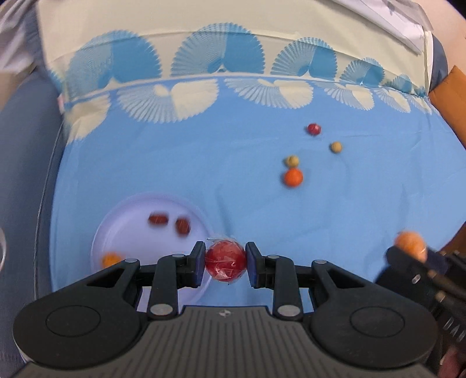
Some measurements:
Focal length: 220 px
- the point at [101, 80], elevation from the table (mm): 83
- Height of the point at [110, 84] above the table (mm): 63
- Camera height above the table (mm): 342
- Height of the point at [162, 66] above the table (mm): 74
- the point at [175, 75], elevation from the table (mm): 39
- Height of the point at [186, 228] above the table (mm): 21
